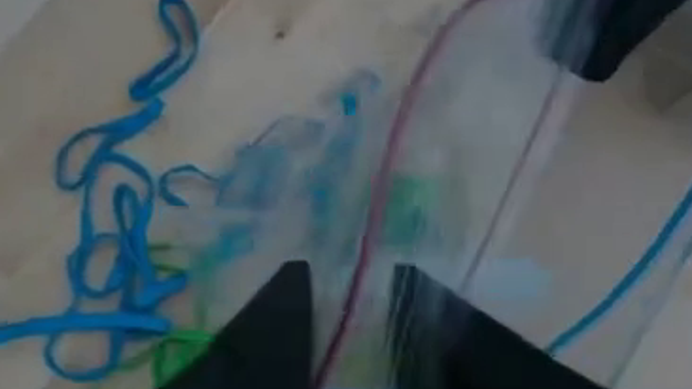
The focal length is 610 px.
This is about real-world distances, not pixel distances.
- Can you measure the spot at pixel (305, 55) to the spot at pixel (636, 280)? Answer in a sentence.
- Measured point to point, the spot at pixel (305, 55) and the spot at pixel (636, 280) are 0.231m apart.
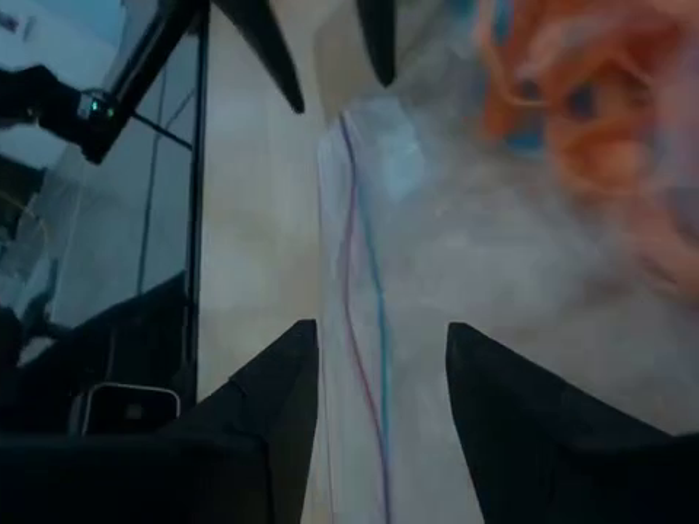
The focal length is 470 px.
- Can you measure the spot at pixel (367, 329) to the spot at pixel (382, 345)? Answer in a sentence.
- Measured point to point, the spot at pixel (367, 329) and the spot at pixel (382, 345) are 0.009m apart.
